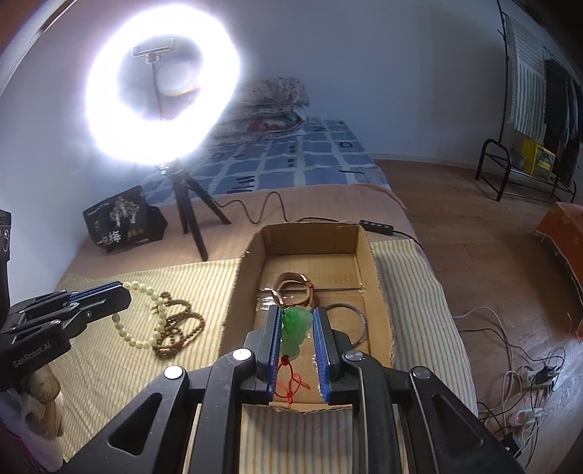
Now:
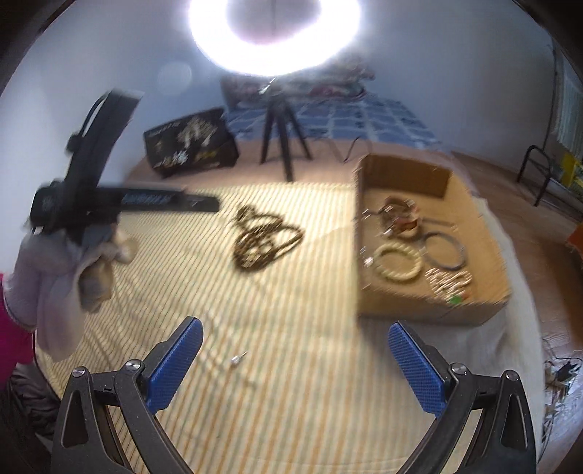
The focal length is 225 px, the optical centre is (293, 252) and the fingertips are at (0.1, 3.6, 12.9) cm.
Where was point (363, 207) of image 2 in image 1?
[261, 284]
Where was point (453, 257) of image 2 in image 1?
[357, 327]
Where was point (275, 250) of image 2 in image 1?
[183, 340]
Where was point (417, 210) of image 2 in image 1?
[310, 286]
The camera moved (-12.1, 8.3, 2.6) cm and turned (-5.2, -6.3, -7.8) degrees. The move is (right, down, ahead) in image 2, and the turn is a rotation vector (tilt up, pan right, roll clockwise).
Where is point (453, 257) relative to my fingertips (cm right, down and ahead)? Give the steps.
Same point in image 1: (357, 327)
Lens distortion: too large to triangulate
Estimated depth ≈ 24.4 cm
Right of the camera ≈ 21.4 cm
Down from the camera ≈ 0.6 cm
Offset = (right, down, depth) - fingertips = (21.4, 0.6, 24.4) - (0.1, 3.6, 12.9) = (21.3, -3.0, 11.5) cm
Would the fingertips close on that exact spot? no
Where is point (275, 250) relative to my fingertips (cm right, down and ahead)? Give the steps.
Same point in image 1: (183, 340)
Lens distortion: too large to triangulate
Estimated depth ≈ 27.6 cm
Right of the camera = (x - centre x) * depth / focal length = (275 - 293) * 27.6 / 225 = -2.2 cm
Down from the camera = (y - centre y) * depth / focal length = (250 - 252) * 27.6 / 225 = -0.2 cm
Offset = (right, down, depth) - fingertips = (-2.2, -0.2, 27.6) - (0.1, 3.6, 12.9) = (-2.3, -3.8, 14.7) cm
Would the fingertips close on that exact spot? no
